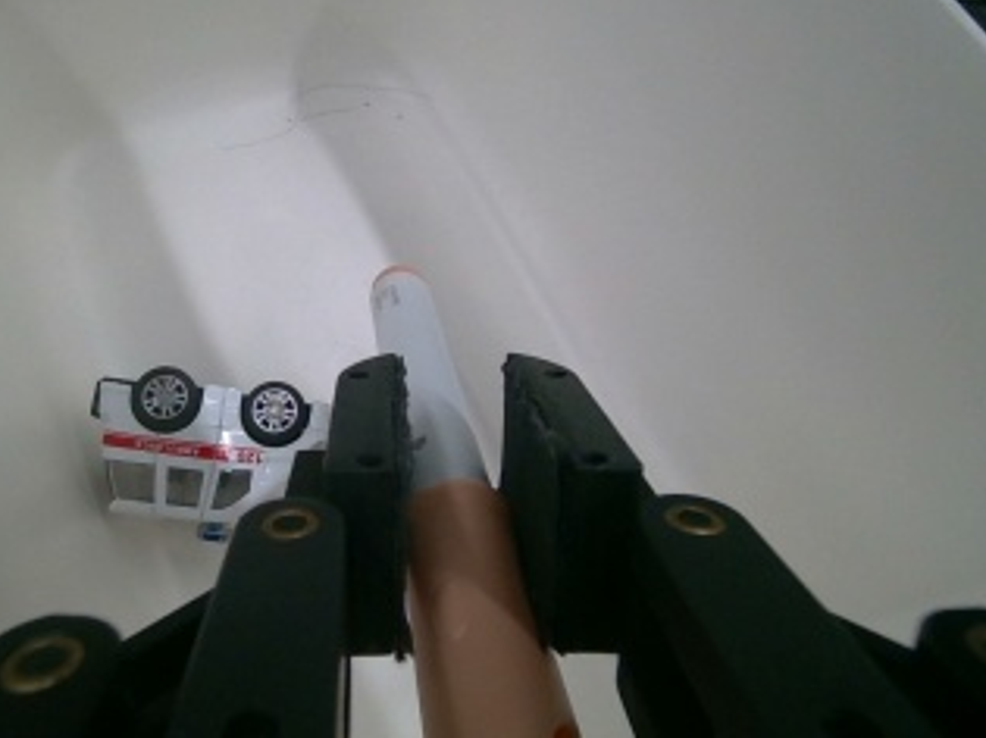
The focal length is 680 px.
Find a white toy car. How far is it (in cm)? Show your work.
Position in the image: (201, 442)
Endpoints: (196, 519), (214, 386)
Size in the image = √((214 - 196)² + (519 - 386)²) = 134 px
Real size ≈ 3.8 cm
Distance = focal length × real size / size in the image = 680 × 3.8 / 134 = 19.3 cm
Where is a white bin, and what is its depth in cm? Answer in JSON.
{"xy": [708, 186], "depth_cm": 18.2}
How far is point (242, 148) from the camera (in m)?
0.257
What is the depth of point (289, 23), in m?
0.242
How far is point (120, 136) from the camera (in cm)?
24.7
